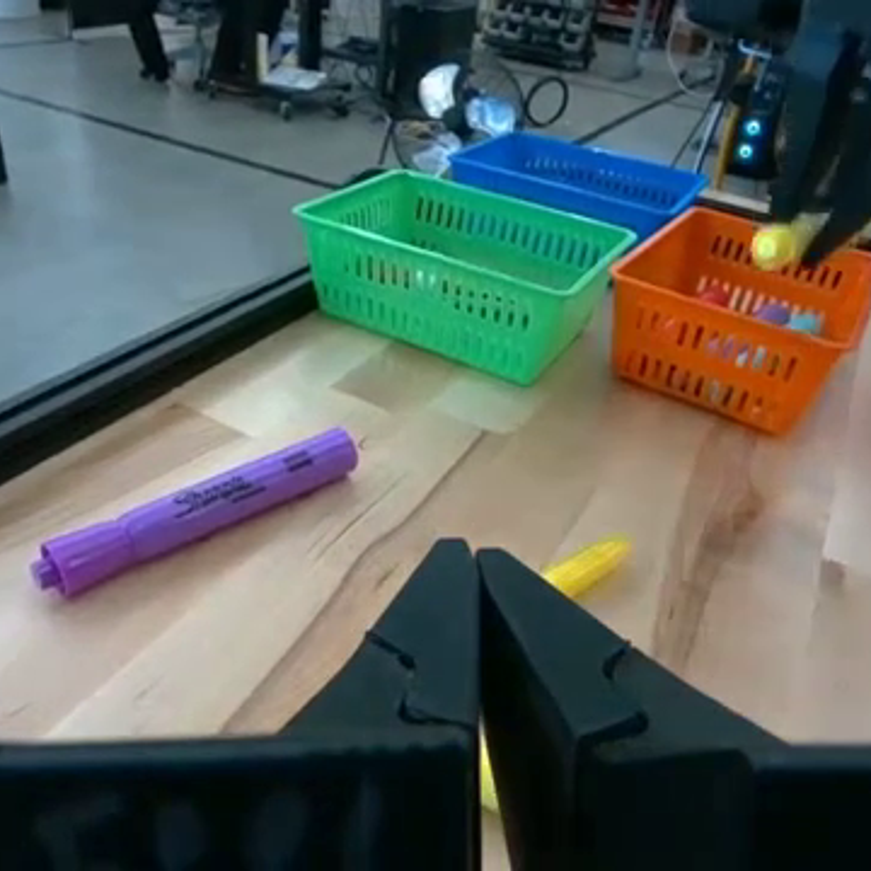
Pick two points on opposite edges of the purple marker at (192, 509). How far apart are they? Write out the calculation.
Physical size ≈ 12.1 cm
Opposite edges: (33, 580), (354, 439)
Size in pixels = √((354 - 33)² + (580 - 439)²) = 351 px
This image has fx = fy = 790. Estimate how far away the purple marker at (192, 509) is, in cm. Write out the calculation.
Depth = focal length · physical size / size in pixels = 790 · 12.1 / 351 = 27.2 cm
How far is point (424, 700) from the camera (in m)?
0.064
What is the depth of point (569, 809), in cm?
6.4
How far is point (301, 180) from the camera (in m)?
3.172
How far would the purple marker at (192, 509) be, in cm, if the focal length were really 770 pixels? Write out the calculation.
Depth = focal length · physical size / size in pixels = 770 · 12.1 / 351 = 26.5 cm
